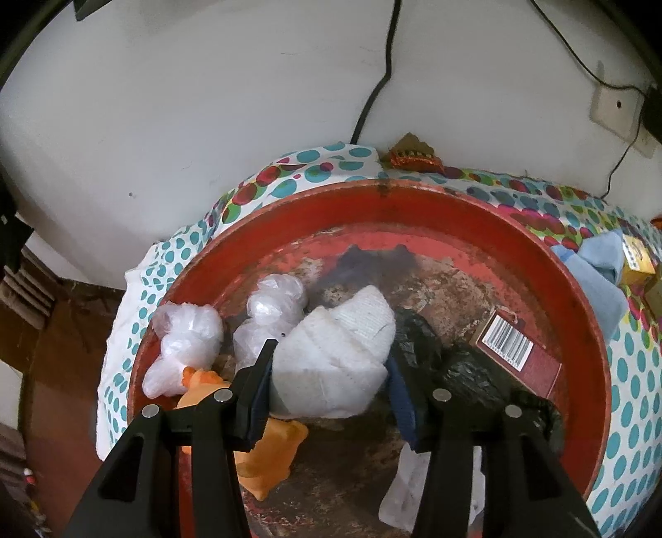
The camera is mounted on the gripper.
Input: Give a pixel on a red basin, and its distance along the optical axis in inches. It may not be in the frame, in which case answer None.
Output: (455, 199), 6.5 inches
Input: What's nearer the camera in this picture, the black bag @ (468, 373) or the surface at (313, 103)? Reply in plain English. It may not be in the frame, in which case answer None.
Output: The closer one is the black bag @ (468, 373).
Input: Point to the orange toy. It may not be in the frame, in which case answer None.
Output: (269, 451)
